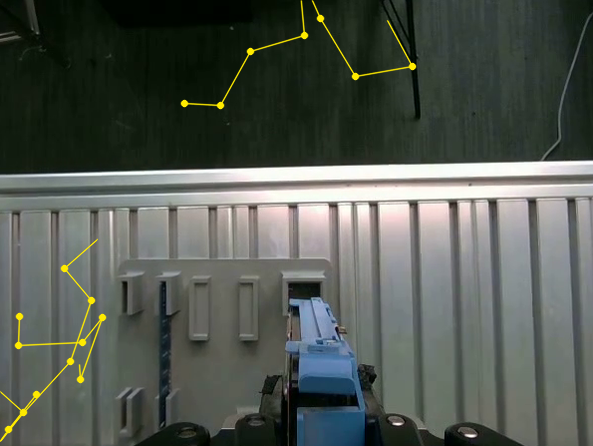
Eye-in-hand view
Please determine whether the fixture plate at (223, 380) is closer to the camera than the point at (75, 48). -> yes
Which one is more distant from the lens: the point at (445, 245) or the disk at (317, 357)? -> point at (445, 245)
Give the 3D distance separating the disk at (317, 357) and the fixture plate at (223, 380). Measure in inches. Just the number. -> 10.7
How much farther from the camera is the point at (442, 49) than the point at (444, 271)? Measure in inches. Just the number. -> 34.1
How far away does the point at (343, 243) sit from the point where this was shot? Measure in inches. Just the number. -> 15.3
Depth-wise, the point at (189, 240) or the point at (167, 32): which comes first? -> point at (189, 240)
